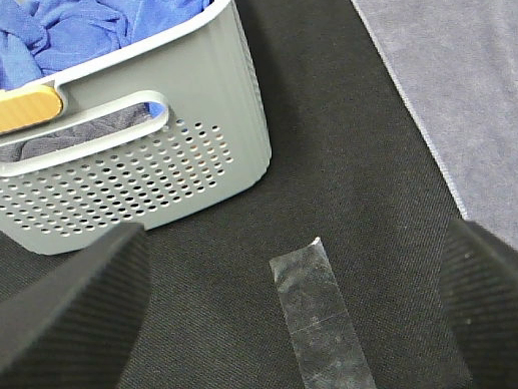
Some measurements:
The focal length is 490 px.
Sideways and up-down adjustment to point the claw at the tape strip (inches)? 0.7 to the right, 7.4 down
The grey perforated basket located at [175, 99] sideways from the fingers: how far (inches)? 3.0 to the left
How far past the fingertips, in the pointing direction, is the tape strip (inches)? 7.2
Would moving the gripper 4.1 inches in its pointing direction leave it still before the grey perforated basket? Yes.
